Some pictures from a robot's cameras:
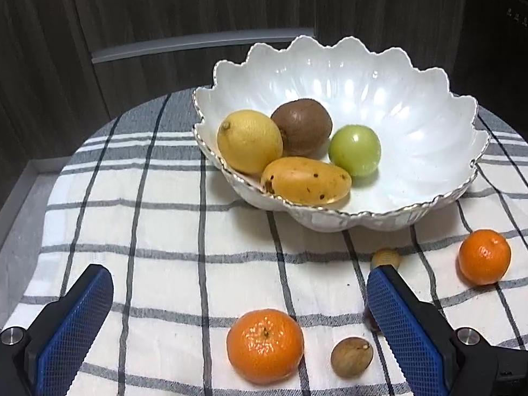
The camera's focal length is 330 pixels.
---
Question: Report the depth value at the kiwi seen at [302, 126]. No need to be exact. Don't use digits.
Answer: Twenty-nine centimetres

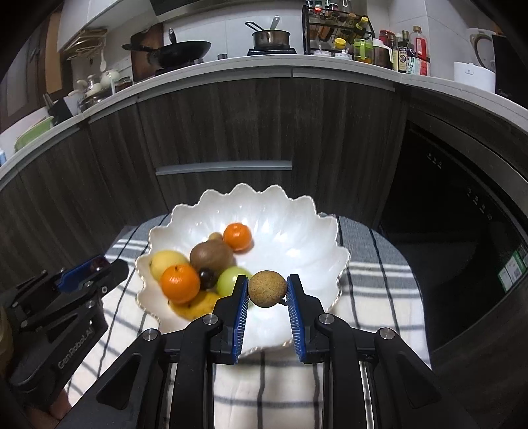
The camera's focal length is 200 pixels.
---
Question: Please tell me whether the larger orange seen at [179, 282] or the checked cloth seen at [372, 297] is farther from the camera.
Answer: The checked cloth

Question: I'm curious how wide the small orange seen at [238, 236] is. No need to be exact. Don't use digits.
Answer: Five centimetres

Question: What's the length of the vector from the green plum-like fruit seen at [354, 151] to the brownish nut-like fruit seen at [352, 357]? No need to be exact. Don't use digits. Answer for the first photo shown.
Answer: Seventeen centimetres

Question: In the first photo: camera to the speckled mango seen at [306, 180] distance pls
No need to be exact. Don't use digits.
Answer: Twenty-five centimetres

